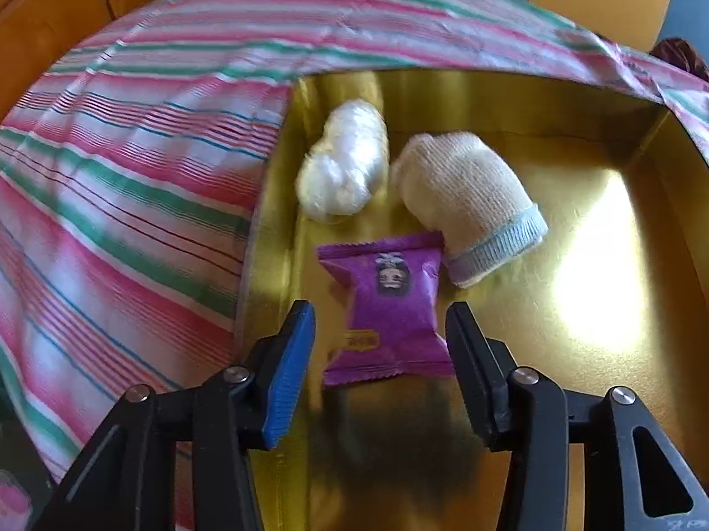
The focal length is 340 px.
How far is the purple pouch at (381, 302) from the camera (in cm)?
14.2
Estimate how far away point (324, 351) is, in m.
0.148
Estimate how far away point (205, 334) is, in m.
0.150
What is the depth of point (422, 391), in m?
0.139
